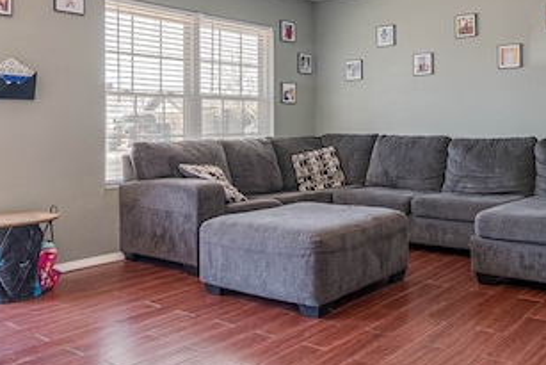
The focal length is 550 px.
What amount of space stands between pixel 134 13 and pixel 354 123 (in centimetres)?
250

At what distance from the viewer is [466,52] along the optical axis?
4955mm

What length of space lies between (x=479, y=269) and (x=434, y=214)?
93 centimetres

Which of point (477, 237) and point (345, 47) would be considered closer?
point (477, 237)

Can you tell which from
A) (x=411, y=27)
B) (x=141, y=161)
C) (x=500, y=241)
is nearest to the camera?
(x=500, y=241)

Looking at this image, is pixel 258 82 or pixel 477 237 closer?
pixel 477 237

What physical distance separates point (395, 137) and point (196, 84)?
1.94 m

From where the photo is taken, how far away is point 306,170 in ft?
17.2

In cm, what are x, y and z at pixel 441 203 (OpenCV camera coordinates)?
(135, 17, 429)

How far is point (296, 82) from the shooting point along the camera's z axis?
20.1ft

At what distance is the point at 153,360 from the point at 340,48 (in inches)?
166

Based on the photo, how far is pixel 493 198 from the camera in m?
4.14

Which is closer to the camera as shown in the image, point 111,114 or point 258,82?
point 111,114

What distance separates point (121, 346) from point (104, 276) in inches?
55.9

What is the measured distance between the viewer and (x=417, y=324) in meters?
2.88

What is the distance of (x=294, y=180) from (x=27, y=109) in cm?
220

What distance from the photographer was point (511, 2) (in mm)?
4568

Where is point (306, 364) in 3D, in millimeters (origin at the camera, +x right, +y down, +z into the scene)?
(166, 780, 2536)

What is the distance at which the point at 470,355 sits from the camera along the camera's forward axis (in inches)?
97.1

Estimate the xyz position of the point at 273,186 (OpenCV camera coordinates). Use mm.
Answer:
(26, 19, 5078)

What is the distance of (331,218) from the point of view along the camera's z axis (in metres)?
3.36

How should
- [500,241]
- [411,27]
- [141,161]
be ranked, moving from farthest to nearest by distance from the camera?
1. [411,27]
2. [141,161]
3. [500,241]

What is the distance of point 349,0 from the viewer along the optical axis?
19.4 feet
